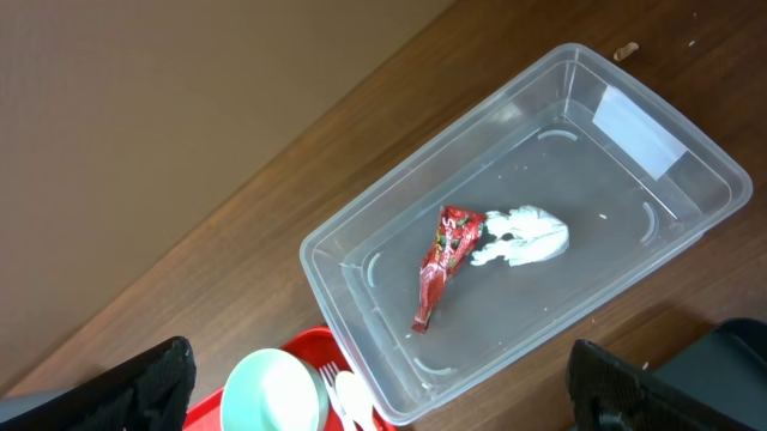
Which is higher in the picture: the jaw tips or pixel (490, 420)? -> The jaw tips
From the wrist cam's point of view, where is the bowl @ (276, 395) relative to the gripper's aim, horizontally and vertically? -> 0.118 m left; 0.293 m down
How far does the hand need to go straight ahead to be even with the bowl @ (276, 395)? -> 0.237 m
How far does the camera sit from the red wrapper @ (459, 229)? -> 0.401 m
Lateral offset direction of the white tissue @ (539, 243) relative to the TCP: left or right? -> Right
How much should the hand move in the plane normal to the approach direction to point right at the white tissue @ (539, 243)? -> 0.147 m right; 0.104 m down
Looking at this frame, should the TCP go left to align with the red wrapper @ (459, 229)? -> Nope
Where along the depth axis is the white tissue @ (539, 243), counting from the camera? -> 0.361 m
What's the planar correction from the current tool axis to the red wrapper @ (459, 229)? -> 0.080 m right; 0.109 m down
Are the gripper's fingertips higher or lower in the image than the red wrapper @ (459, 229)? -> Lower
